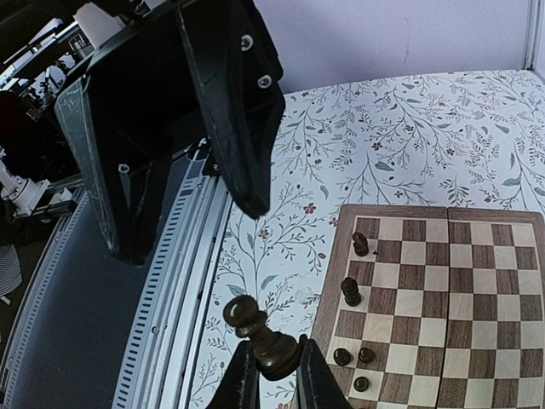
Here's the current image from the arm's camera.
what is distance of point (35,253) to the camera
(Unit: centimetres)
62.8 cm

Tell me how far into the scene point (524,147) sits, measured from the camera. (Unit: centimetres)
35.8 cm

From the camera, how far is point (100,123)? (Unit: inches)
3.7 in

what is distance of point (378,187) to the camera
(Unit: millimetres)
413 mm

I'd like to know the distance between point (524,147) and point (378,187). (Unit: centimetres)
28.2 cm

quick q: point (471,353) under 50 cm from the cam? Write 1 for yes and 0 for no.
1

